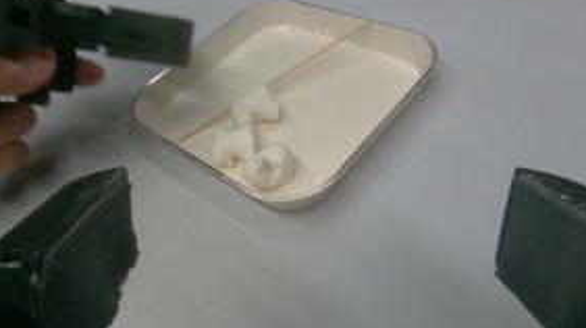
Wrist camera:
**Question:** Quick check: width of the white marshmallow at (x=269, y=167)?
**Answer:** 1.0 inches

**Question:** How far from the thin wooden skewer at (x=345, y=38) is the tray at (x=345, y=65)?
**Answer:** 1.1 inches

